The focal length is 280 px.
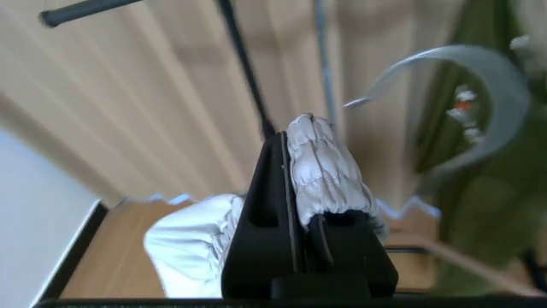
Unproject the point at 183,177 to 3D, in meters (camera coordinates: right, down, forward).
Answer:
(-0.410, 0.103, 1.304)

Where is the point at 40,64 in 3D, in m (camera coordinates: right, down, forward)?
(-0.747, -0.297, 0.890)

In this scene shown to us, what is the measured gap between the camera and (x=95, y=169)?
1.434 m

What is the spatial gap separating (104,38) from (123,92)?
193mm

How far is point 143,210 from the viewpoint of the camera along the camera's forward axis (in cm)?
162.6

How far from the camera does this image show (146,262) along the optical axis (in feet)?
4.661

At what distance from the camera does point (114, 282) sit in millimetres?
1396

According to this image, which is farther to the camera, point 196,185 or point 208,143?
point 196,185

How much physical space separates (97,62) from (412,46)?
859 mm

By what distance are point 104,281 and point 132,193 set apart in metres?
0.470

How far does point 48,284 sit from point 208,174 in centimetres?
98.9

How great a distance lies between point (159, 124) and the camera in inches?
39.55

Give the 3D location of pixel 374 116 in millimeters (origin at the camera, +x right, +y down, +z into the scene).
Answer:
(288, -107, 761)

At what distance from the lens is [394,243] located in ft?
3.653

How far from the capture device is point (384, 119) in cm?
76.1

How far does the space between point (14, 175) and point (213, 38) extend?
1.174 m

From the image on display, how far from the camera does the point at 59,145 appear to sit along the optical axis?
1294 mm

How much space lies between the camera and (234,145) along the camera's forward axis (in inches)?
40.04

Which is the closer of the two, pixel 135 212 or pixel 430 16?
pixel 430 16

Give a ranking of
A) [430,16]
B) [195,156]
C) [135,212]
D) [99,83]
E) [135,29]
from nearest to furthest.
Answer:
[430,16] < [135,29] < [99,83] < [195,156] < [135,212]

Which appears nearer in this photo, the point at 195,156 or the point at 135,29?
the point at 135,29

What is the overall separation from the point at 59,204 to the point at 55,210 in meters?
0.031

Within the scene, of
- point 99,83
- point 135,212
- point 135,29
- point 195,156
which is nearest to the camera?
point 135,29
